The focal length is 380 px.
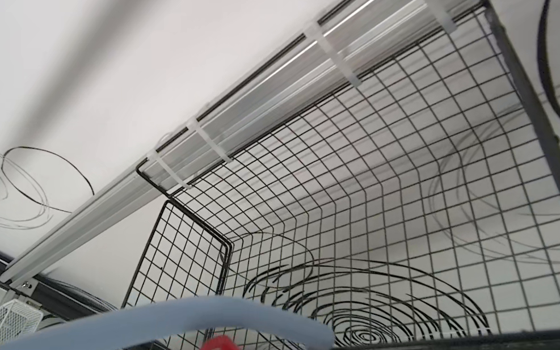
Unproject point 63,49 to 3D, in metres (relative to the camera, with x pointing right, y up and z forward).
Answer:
(-0.170, 0.092, 0.275)

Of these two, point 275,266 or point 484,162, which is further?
point 275,266

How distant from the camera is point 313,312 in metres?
0.55

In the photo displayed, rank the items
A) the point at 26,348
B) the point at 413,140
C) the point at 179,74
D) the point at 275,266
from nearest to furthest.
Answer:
the point at 26,348 < the point at 179,74 < the point at 413,140 < the point at 275,266

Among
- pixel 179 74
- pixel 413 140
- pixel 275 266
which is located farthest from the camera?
pixel 275 266

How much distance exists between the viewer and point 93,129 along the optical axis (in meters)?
0.34

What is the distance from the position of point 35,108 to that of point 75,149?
0.180 ft

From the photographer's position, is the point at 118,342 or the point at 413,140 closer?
the point at 118,342

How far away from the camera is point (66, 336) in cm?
7.3

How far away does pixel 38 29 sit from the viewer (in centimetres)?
26.2

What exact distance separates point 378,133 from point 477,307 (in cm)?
26.5

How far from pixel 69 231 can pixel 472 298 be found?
467 millimetres

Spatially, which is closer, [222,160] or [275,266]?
[222,160]

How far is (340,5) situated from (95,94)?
210 mm

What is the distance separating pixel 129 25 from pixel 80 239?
0.938 ft

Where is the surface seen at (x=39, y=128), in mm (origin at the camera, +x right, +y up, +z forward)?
(-242, 44, 345)

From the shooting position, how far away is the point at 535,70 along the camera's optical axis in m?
0.28

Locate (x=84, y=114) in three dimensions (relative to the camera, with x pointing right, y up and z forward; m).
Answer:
(-0.182, 0.052, 0.326)

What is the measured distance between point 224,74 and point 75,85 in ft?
0.44

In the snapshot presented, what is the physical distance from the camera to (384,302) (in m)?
0.50

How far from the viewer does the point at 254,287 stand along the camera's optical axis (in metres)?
0.53

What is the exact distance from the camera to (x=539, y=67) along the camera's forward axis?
10.80 inches

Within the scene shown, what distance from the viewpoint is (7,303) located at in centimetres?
54.1
